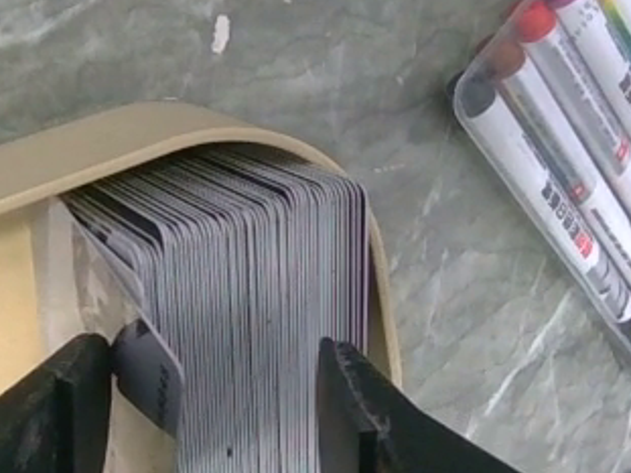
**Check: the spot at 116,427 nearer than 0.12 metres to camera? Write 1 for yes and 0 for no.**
0

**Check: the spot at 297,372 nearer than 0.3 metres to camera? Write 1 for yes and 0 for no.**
1

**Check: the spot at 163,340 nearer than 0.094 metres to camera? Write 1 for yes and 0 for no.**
0

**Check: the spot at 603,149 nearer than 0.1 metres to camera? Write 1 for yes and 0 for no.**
0

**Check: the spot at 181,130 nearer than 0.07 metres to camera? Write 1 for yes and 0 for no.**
0

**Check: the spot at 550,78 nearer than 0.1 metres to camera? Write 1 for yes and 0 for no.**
0

